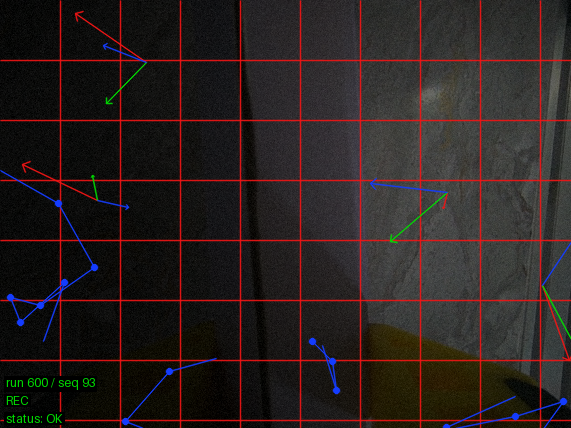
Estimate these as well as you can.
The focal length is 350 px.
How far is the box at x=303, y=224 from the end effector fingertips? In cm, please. My estimate: 3.7 cm.
